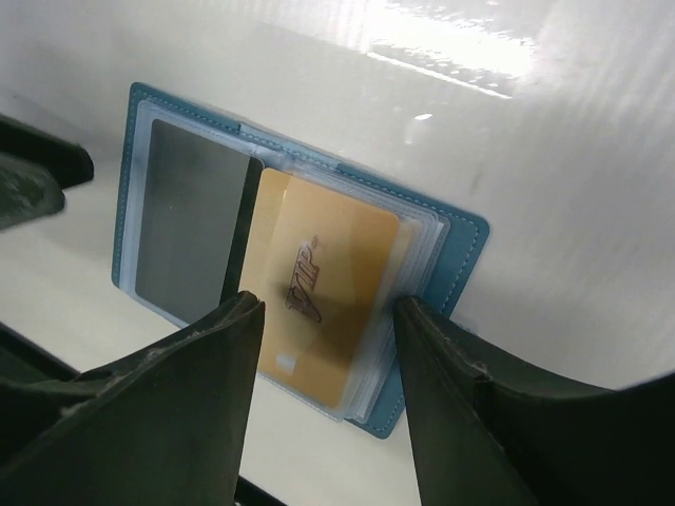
Operator: For someone behind the camera facing the same way, is the card holder at pixel [162, 113] on their left-hand side?
Robot: yes
Operator: If this photo were mirrored side-to-side, on which side of centre would the card holder at pixel [162, 113] be: right or left?
Robot: right
